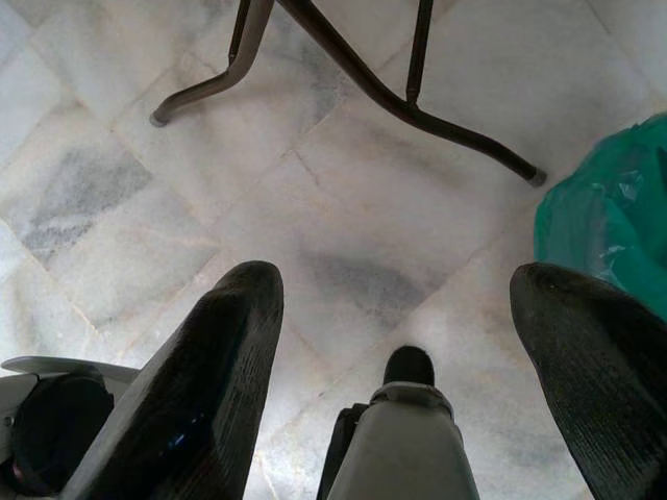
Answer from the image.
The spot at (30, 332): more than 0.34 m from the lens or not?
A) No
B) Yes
B) Yes
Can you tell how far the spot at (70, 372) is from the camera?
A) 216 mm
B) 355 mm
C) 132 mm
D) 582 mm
B) 355 mm
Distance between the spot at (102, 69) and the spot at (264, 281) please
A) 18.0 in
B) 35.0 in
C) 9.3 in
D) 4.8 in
B) 35.0 in
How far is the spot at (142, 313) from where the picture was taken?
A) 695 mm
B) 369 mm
A) 695 mm
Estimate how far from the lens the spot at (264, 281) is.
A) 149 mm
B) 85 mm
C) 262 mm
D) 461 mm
B) 85 mm
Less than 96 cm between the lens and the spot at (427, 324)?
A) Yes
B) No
A) Yes
